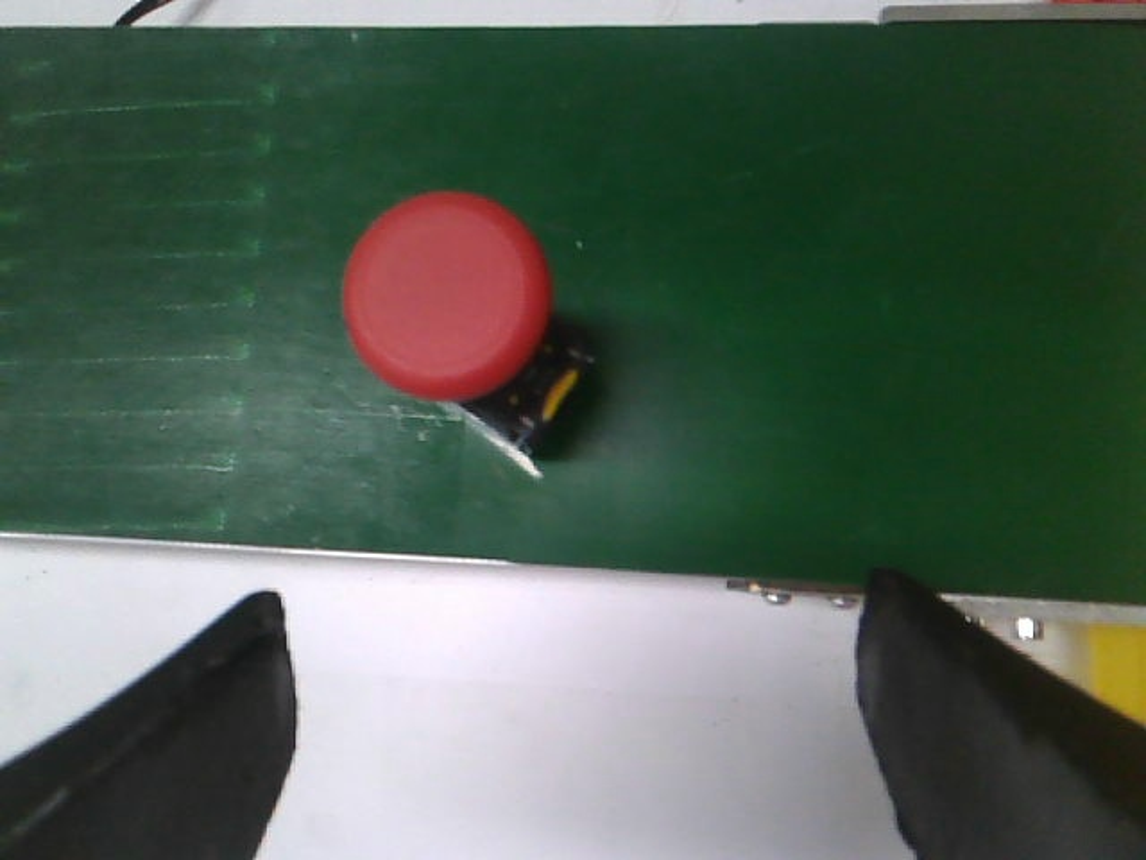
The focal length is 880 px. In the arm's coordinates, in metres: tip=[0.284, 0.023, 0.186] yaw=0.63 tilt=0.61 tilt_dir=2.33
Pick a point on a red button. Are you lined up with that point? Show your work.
Red button: pixel (448, 294)
Where the gripper would land if lowered vertically: (637, 637)
Offset right in the image ~ -0.027 m
Offset up in the image ~ 0.063 m
Image right, in the arm's axes = (cos(yaw), sin(yaw)) = (cos(0.63), sin(0.63)) = (0.808, 0.589)
Image up, in the arm's axes = (-sin(yaw), cos(yaw)) = (-0.589, 0.808)
Move = offset right * image right + offset up * image up = -0.027 * (0.808, 0.589) + 0.063 * (-0.589, 0.808) = (-0.059, 0.035) m
Target = tip + move = (0.284, 0.023) + (-0.059, 0.035) = (0.225, 0.058) m
Length of the move = sqrt((-0.059)**2 + 0.035**2) = 0.069 m
Lined up (within 0.02 m)? 0.069 >= 0.02, so no
